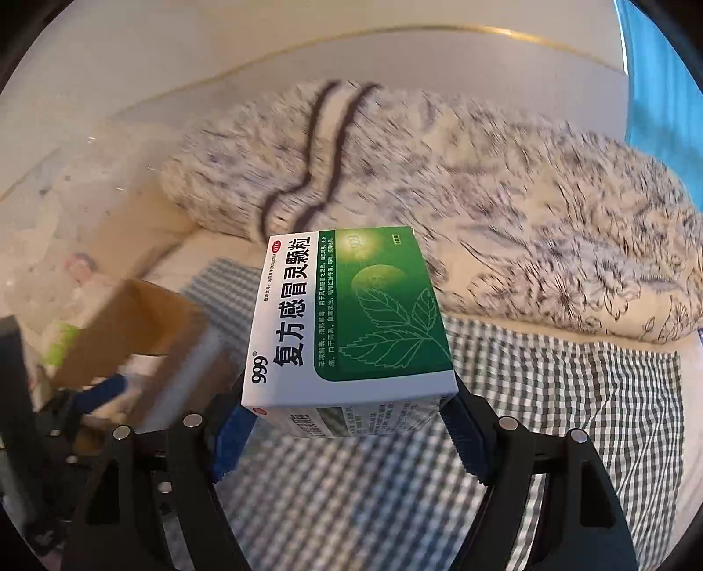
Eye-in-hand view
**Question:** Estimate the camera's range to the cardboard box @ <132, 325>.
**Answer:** 37.9 cm.

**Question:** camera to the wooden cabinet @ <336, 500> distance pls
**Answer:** I can't spot any wooden cabinet.

